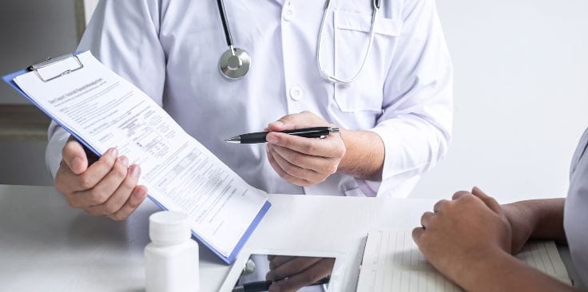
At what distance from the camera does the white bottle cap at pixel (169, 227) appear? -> 98.2 cm
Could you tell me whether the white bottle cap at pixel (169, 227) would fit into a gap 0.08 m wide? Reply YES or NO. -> YES
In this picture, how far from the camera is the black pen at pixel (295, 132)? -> 122.1 cm
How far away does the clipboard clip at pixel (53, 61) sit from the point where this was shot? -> 112.4 cm
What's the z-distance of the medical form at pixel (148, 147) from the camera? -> 115.1 cm
